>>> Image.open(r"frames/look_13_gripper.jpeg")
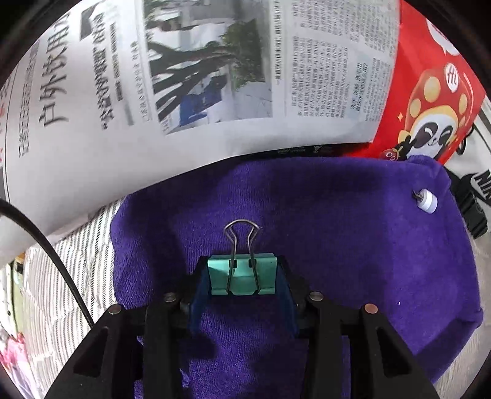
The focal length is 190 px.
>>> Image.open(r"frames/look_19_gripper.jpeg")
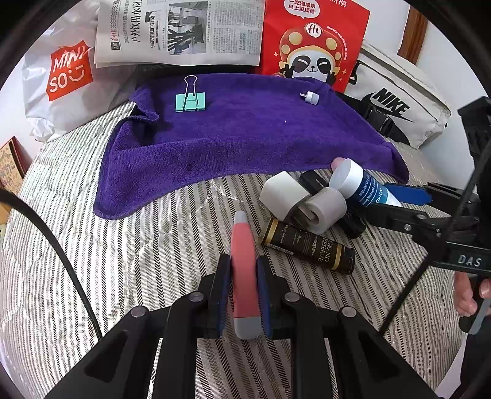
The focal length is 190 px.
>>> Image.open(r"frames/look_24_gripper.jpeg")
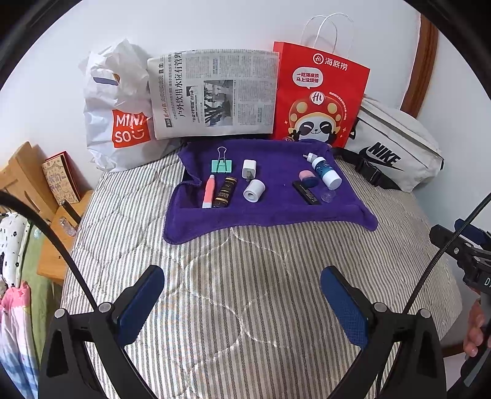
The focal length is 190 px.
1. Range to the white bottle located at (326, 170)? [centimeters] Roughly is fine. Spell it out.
thirty-seven centimetres
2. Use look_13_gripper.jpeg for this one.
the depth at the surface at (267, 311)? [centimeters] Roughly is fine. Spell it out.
eleven centimetres
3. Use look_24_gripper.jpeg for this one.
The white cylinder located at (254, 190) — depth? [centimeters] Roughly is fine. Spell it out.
thirty-two centimetres
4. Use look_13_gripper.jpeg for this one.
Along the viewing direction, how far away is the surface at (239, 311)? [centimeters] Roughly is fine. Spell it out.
eleven centimetres
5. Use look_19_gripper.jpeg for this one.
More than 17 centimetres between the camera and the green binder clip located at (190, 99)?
yes
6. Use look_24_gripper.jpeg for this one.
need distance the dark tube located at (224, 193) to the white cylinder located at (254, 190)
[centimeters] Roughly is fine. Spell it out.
five centimetres
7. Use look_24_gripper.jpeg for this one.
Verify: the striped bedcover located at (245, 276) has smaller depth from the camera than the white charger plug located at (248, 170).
yes
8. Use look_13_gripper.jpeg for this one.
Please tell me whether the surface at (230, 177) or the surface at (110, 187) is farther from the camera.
the surface at (230, 177)
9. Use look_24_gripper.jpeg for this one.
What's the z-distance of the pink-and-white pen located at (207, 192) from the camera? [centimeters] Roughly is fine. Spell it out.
thirty-four centimetres
